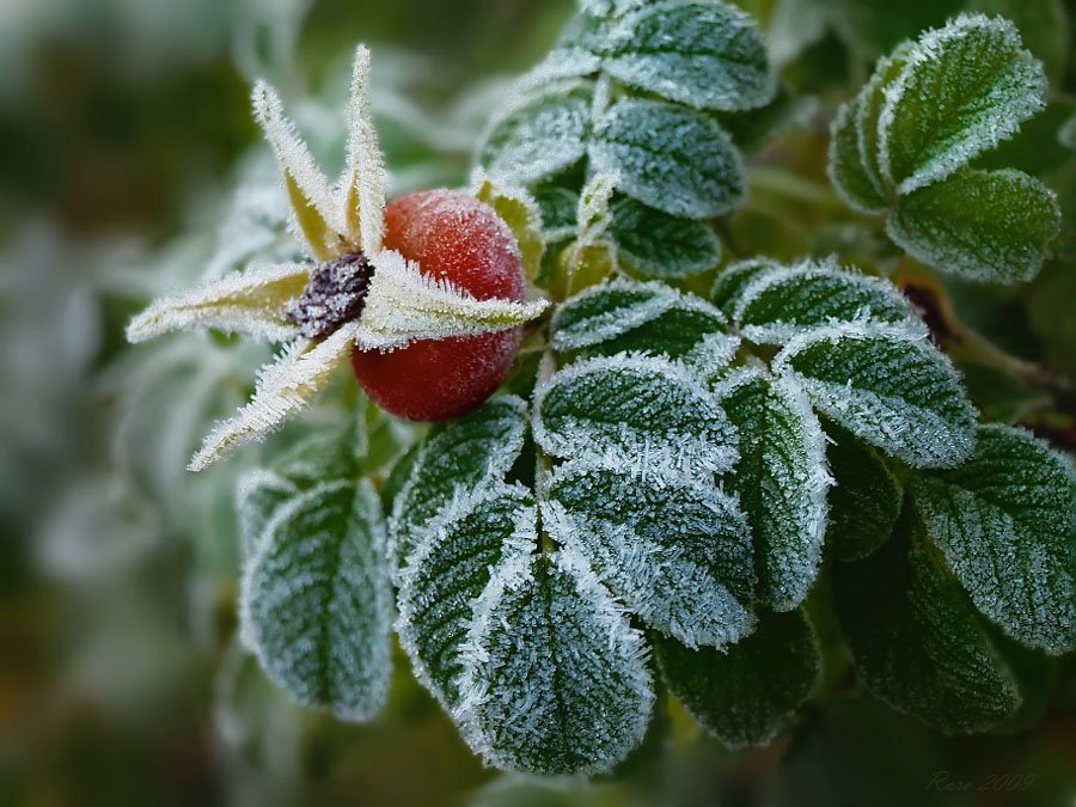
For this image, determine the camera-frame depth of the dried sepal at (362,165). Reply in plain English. The dried sepal at (362,165) sits 15.7 centimetres from the camera.
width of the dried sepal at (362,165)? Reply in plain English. The real width of the dried sepal at (362,165) is roughly 0.4 centimetres.
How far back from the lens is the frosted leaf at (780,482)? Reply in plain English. The range from the camera to the frosted leaf at (780,482) is 15.2 centimetres.
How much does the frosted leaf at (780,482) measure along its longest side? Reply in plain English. The object referred to as the frosted leaf at (780,482) is roughly 2.3 centimetres long.
